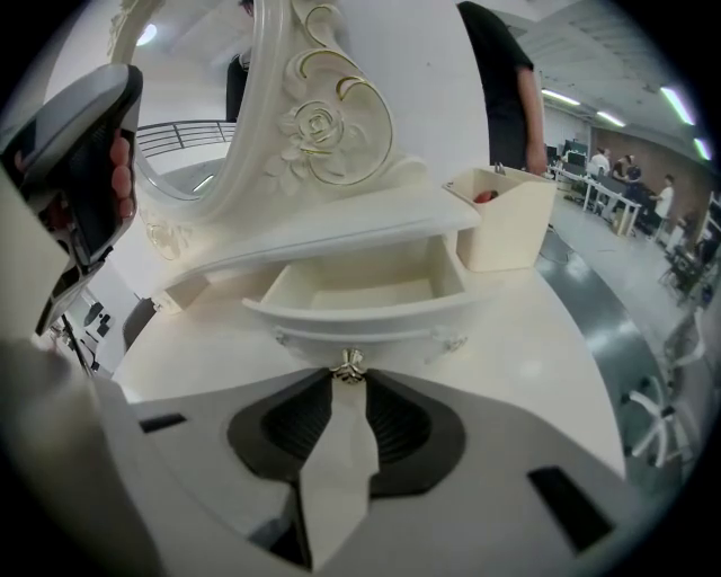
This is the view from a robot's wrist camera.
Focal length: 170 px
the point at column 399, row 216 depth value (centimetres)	12.1
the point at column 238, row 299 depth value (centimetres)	28.0
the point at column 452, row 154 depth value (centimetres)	18.5
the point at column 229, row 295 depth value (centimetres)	29.9
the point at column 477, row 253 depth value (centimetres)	17.1
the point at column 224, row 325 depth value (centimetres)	23.6
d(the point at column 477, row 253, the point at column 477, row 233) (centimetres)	2.5
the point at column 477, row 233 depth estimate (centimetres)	15.6
